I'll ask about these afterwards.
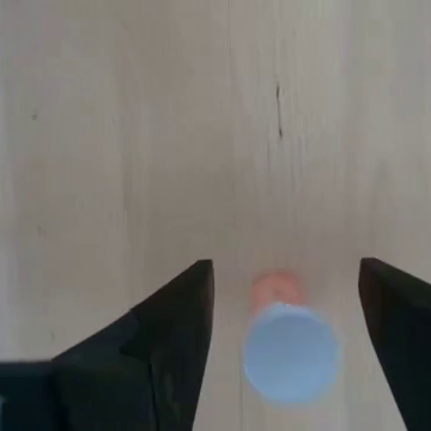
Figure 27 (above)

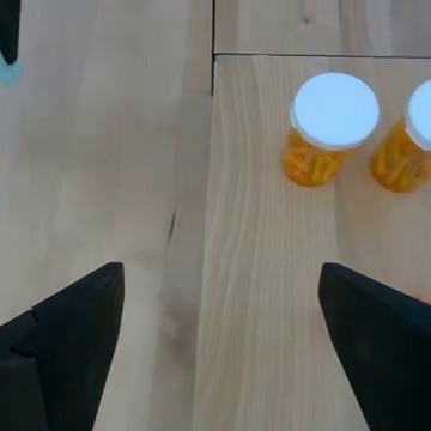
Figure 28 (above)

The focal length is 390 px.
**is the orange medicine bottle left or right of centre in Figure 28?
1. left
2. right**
2

